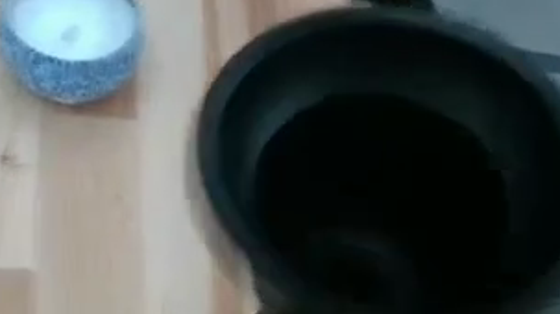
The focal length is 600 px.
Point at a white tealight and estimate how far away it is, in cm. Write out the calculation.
Location: (73, 15)
Endpoints: (8, 14), (135, 14)
Size in the image = 135 − 8 = 127 px
True size ≈ 5.6 cm
Distance = focal length × true size ÷ size in the image = 600 × 5.6 ÷ 127 = 26.5 cm
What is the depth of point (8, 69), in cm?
28.6
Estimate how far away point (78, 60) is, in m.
0.265
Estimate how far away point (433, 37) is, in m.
0.085
